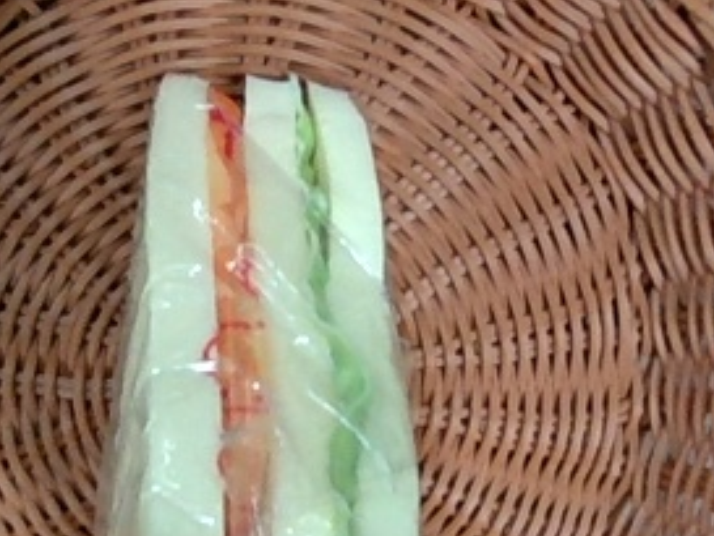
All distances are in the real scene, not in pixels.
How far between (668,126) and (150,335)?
129 mm

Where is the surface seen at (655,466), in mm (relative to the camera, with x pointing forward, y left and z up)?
(267, -79, -52)

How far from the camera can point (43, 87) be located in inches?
9.68

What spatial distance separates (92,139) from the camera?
0.249 m

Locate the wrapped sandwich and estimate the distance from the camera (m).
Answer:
[270, 466], 0.172 m

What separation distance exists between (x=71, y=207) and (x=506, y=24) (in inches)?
4.61

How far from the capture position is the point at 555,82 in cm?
25.6

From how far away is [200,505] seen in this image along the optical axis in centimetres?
16.7

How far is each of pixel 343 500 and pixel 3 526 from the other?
12.9 centimetres

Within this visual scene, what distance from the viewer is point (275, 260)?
0.657ft

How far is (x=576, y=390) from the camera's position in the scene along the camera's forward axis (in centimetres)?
26.6

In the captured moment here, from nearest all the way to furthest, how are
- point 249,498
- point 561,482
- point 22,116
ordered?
1. point 249,498
2. point 22,116
3. point 561,482

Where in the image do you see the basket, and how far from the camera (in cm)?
(634, 126), 24.4 cm

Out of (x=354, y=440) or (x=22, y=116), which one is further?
(x=22, y=116)

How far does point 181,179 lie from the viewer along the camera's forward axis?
0.210 metres

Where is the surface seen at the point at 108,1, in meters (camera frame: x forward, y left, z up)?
(0.244, 0.060, 0.064)

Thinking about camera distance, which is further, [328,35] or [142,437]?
[328,35]

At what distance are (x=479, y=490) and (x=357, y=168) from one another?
9.7cm

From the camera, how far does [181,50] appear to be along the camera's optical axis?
0.249 meters
